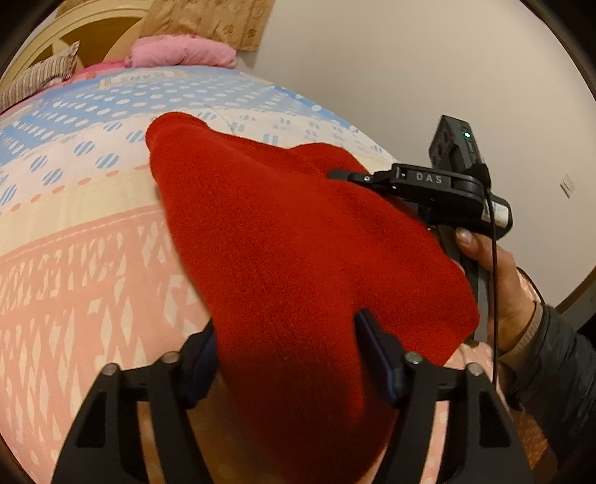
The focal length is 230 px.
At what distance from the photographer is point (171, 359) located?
0.226 feet

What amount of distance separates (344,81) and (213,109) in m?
1.369

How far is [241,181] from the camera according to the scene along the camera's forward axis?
0.121m

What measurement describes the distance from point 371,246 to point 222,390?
0.120 m

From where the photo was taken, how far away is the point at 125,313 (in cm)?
10.4

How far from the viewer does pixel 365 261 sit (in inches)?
5.03

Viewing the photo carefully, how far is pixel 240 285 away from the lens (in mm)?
95

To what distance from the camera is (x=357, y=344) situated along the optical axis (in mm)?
98

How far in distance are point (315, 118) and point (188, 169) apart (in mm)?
434

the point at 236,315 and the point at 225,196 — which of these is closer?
the point at 236,315

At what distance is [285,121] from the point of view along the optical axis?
367mm

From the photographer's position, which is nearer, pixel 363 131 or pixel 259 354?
pixel 259 354

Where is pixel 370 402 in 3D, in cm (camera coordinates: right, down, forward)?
(3.5, 6.6, 8.1)

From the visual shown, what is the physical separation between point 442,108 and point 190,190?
1.328m

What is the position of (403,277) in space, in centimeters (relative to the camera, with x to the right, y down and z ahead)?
(6.9, 1.4, 12.7)

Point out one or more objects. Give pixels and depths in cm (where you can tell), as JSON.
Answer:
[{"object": "pink pillow", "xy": [183, 52]}, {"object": "red knitted garment", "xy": [291, 253], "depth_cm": 10.3}, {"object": "striped pillow", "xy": [34, 78]}, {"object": "patterned bedspread", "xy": [75, 231]}]

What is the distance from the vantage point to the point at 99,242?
0.122 metres

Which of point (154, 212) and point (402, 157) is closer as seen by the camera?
point (154, 212)
